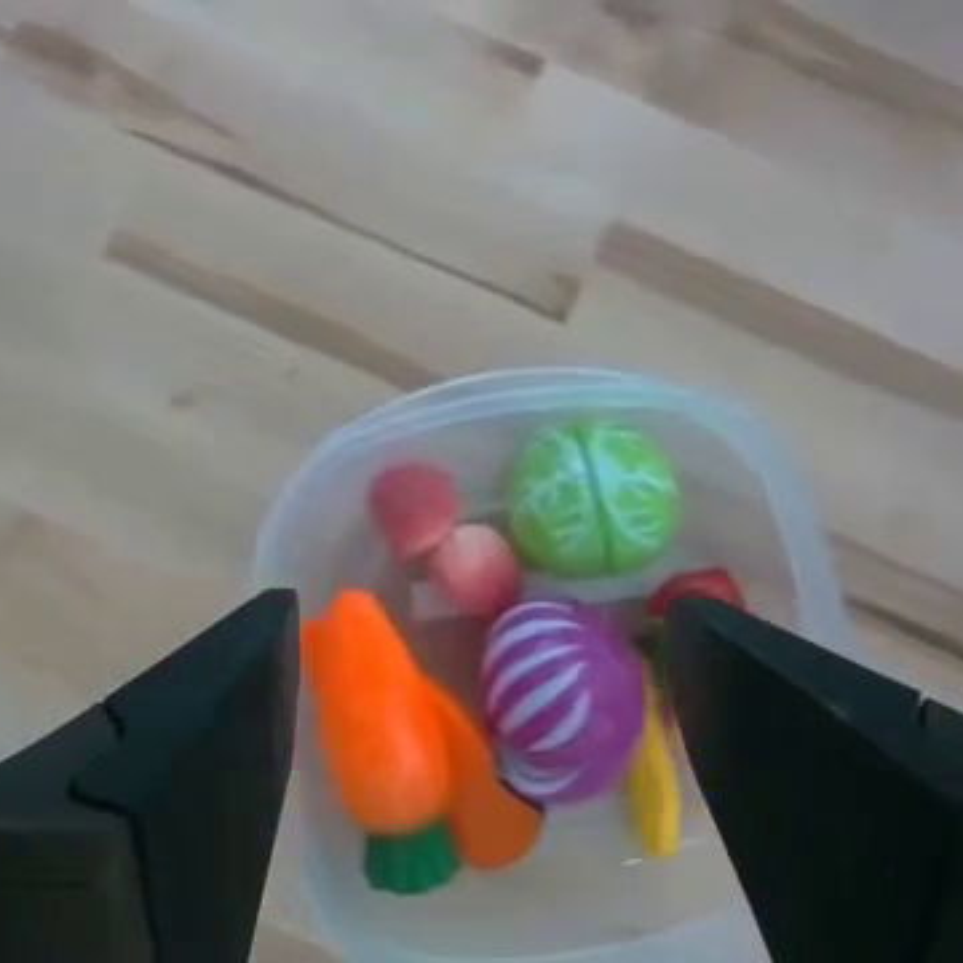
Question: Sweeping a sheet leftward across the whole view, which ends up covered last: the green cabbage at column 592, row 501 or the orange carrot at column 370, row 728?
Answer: The orange carrot

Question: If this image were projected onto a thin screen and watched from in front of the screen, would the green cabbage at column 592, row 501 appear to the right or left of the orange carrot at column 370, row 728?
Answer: Right

